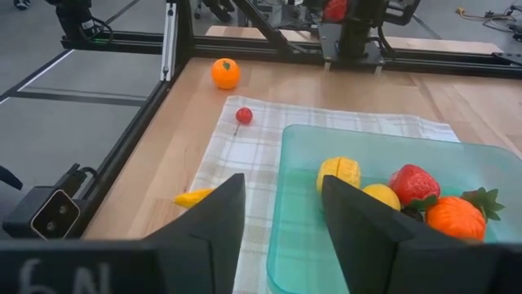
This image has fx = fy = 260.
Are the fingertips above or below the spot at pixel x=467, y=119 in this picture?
Below
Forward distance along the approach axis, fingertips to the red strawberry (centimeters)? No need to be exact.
About 15 centimeters
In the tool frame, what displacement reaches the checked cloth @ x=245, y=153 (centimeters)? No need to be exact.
3 centimeters left; 8 centimeters down; 24 centimeters forward
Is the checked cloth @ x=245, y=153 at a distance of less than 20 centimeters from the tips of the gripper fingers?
Nope
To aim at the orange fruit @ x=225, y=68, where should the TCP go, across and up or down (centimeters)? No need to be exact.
7 centimeters left; 2 centimeters up
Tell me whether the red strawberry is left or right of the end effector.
Right
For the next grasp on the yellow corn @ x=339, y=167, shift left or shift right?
Right
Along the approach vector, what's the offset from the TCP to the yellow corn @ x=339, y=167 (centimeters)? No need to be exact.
About 17 centimeters
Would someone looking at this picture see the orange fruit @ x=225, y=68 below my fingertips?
Nope
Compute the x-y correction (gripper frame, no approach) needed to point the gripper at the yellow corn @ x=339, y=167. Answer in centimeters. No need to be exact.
8 centimeters right; 7 centimeters down
